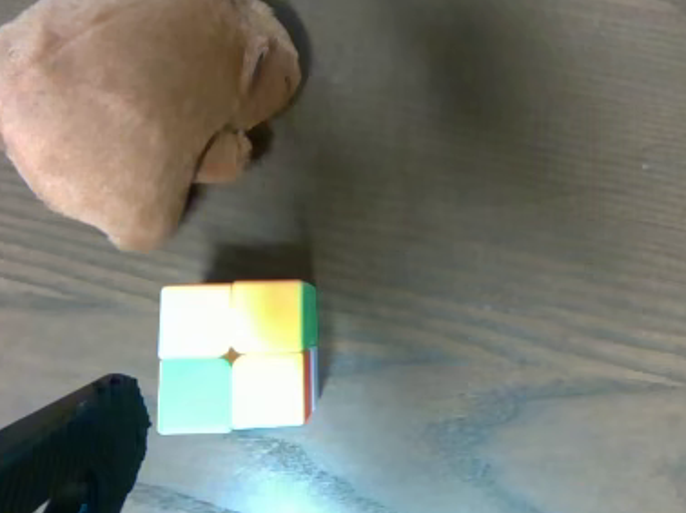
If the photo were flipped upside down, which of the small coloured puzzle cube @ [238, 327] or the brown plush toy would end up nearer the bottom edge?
the brown plush toy
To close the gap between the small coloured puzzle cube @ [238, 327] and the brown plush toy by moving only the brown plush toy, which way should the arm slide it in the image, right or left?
right
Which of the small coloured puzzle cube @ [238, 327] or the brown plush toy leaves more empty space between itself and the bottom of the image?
the brown plush toy
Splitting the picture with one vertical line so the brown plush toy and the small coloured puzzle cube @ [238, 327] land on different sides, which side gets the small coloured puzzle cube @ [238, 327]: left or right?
right
